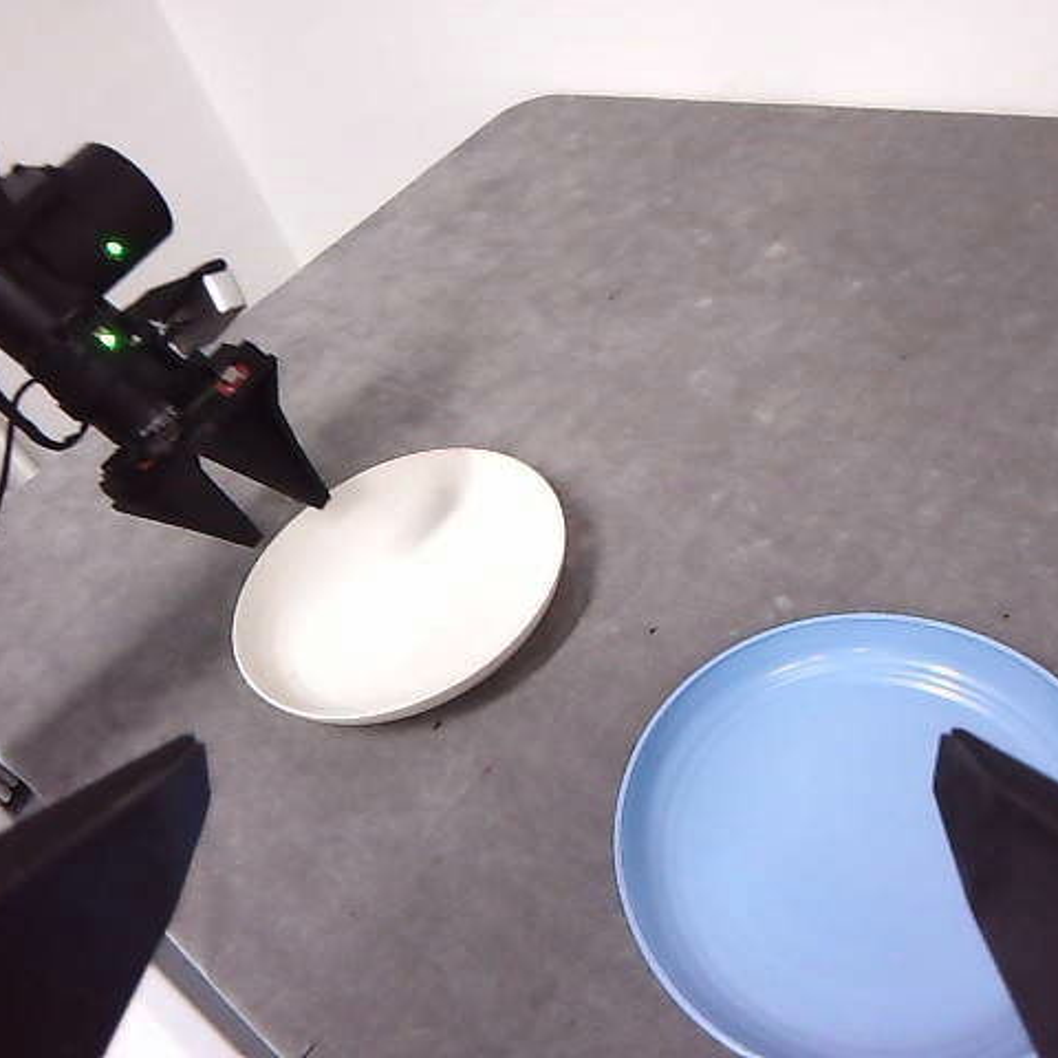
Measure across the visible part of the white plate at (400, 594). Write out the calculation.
Actual span ≈ 19.7 cm
Opposite edges: (253, 687), (550, 489)
Apparent span = √((550 - 253)² + (687 - 489)²) = 357 px
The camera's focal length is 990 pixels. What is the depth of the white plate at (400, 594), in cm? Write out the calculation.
Depth = focal length · actual span / apparent span = 990 · 19.7 / 357 = 54.6 cm
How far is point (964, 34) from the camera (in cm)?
73.6
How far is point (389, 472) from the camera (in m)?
0.64
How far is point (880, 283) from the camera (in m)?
0.66
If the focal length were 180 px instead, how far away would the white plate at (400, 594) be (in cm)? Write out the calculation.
Depth = focal length · actual span / apparent span = 180 · 19.7 / 357 = 9.9 cm
